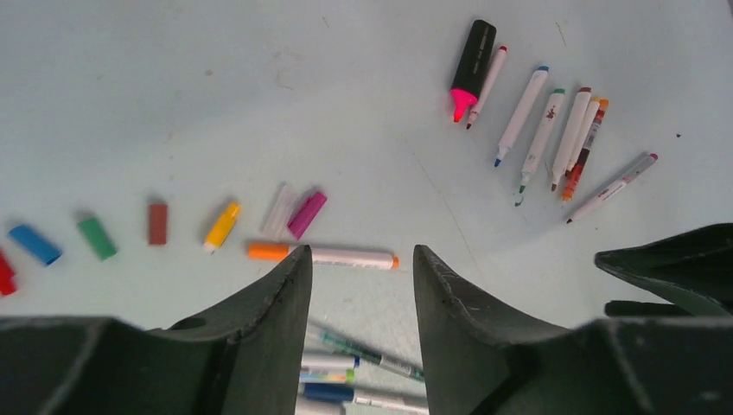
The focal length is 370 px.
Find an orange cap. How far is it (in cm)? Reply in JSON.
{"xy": [260, 251], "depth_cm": 28.8}
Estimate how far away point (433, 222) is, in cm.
33.4
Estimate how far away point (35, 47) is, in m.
0.257
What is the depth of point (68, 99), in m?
0.262
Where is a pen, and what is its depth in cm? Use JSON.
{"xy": [642, 164], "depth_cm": 39.2}
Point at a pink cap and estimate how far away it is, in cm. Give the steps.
Location: (298, 224)
Opposite edges: (292, 233), (321, 192)
Apparent size = sqrt((321 - 292)^2 + (233 - 192)^2) = 50 px
True size ≈ 4.0 cm
Distance from the camera = focal length * true size / apparent size = 370 * 4.0 / 50 = 29.6 cm
